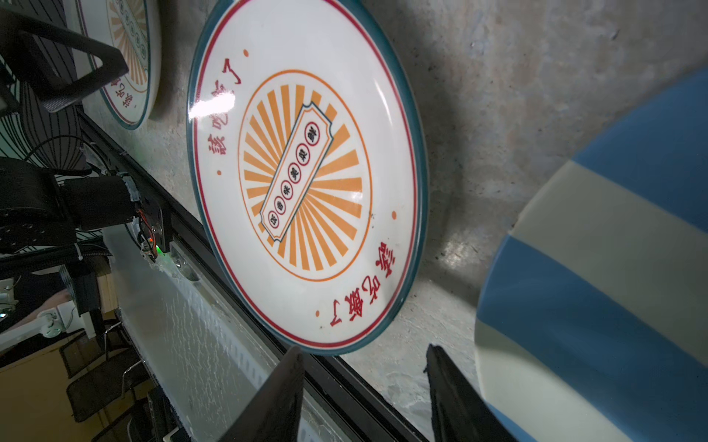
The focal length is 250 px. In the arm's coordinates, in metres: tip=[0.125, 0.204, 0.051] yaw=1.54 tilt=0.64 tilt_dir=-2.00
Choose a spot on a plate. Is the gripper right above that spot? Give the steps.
Plate: at (306, 135)
Where the gripper would land: (414, 300)
Error right in the picture ≈ -0.067 m
Error up in the picture ≈ 0.082 m
Picture right, in the arm's axes = (cos(yaw), sin(yaw)) = (cos(1.54), sin(1.54)) = (0.031, 1.000)
Picture up, in the arm's axes = (-sin(yaw), cos(yaw)) = (-1.000, 0.031)
Move = error right × picture right + error up × picture up = -0.067 × (0.031, 1.000) + 0.082 × (-1.000, 0.031) = (-0.084, -0.064) m
New position = tip + move = (0.125, 0.204) + (-0.084, -0.064) = (0.041, 0.140) m
Distance to move = √((-0.084)² + (-0.064)²) = 0.106 m
Lined up (within 0.02 m)? 0.106 ≥ 0.02, so no
